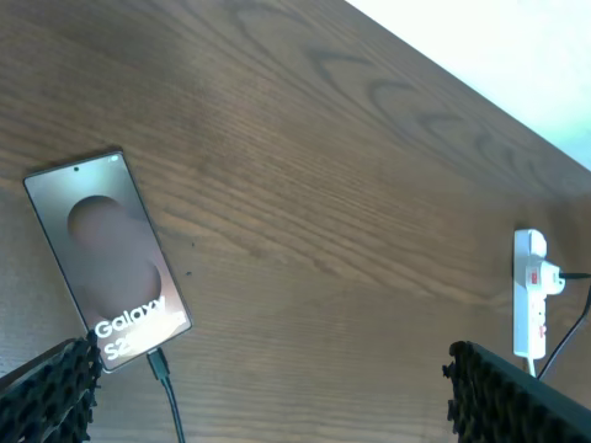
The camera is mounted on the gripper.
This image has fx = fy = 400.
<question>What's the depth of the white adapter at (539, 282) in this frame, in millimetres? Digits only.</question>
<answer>613</answer>
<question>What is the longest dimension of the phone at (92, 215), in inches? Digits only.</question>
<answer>6.3</answer>
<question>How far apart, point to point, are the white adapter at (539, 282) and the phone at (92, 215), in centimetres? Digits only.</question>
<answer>63.0</answer>
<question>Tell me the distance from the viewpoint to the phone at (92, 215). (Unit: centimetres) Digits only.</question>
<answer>31.5</answer>
